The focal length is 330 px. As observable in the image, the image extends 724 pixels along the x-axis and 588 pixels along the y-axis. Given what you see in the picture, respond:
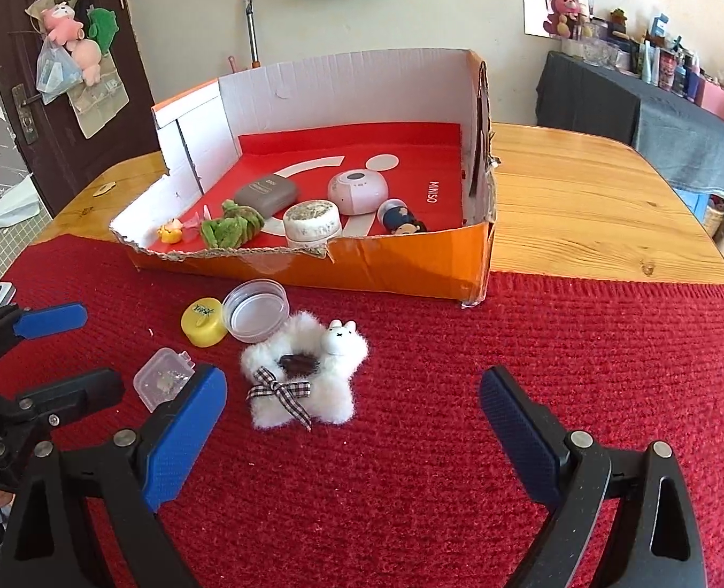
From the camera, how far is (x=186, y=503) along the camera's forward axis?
114 mm

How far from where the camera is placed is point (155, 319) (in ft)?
0.637

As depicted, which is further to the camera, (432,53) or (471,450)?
(432,53)

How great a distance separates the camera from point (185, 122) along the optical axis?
26.1 centimetres

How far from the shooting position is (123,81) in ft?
3.293

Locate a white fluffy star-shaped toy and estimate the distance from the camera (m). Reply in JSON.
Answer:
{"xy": [303, 373], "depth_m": 0.145}

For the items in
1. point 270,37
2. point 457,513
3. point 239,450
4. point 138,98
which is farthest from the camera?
point 138,98

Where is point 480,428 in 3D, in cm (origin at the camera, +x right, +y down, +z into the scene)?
(5.2, 5.9, 12.8)

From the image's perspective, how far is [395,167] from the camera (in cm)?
28.7

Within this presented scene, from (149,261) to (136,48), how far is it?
1.688m

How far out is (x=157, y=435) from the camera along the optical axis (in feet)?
0.216

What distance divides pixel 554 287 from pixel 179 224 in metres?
0.278

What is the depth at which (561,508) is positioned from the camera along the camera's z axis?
0.045m

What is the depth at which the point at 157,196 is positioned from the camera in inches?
9.80

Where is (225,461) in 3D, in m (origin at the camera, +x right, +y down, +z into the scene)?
(-0.062, 0.078, 0.129)

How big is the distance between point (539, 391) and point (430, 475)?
0.064m

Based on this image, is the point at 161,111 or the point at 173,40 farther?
the point at 173,40
